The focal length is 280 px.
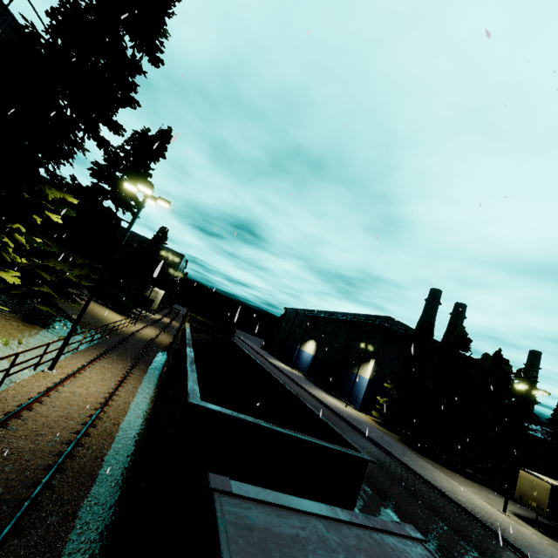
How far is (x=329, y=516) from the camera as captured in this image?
269 centimetres

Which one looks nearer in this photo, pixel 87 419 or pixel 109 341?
pixel 87 419

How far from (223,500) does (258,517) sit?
0.32m

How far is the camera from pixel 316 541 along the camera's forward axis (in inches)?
90.4

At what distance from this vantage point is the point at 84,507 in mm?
6836

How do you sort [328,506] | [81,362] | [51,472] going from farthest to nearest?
[81,362] > [51,472] > [328,506]

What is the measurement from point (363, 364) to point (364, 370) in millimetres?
1133

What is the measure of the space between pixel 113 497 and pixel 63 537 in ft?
5.03

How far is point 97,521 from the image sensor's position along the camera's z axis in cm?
655

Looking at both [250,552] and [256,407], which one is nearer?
[250,552]

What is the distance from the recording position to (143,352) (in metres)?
22.7

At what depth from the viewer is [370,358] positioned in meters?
47.3

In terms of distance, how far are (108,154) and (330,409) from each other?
35173mm

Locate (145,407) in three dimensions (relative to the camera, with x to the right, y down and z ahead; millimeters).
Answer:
(-6450, 6197, 13445)

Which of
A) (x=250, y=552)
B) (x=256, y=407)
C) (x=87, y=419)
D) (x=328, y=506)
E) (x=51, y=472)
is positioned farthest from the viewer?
(x=87, y=419)

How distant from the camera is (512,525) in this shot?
1908cm

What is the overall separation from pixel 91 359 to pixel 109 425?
767 centimetres

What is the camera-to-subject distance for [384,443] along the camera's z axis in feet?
92.1

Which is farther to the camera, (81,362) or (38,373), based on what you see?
(81,362)

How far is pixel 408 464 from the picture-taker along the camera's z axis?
2372 cm

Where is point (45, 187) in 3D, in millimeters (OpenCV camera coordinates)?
(-9541, -3763, 11414)

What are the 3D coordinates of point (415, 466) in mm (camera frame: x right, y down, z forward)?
(11799, 16171, 24125)

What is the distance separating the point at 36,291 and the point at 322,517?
21.5 metres
